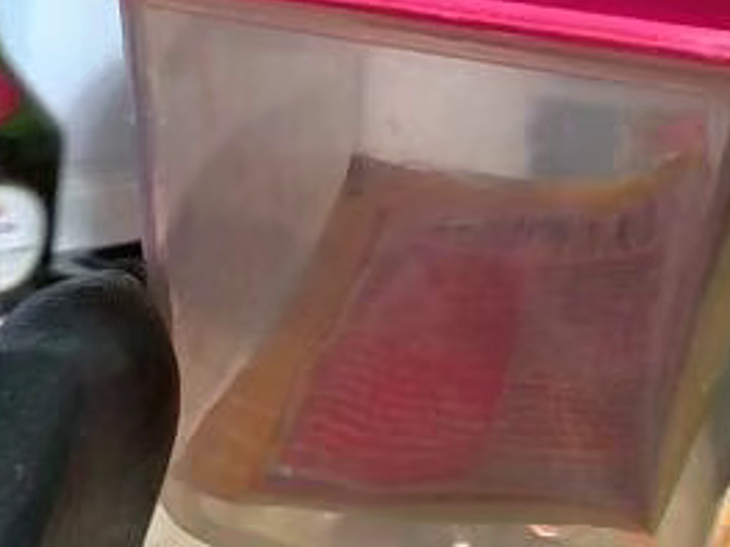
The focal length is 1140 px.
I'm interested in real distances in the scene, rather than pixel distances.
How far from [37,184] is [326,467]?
48.1 cm

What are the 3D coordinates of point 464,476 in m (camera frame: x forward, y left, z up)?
(0.107, -0.009, -0.019)

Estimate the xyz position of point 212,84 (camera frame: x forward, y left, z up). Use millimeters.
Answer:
(87, 12, 15)

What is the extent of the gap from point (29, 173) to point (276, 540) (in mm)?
470

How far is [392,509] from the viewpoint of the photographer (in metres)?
0.113

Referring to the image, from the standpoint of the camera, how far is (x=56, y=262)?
626 mm

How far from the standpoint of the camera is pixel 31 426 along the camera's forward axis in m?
0.070

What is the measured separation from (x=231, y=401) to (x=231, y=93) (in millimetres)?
35

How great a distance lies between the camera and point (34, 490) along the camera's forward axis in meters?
0.065

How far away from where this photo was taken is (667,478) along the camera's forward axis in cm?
9.8

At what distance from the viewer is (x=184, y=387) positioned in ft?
0.362

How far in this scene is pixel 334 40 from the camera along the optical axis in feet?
0.266

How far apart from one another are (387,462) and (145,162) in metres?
0.037

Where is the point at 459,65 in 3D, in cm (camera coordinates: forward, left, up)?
(7.8, -0.6, 1.4)

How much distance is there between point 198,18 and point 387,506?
53 millimetres

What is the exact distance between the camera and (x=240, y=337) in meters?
0.105

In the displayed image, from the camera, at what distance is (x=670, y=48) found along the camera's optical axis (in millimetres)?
71
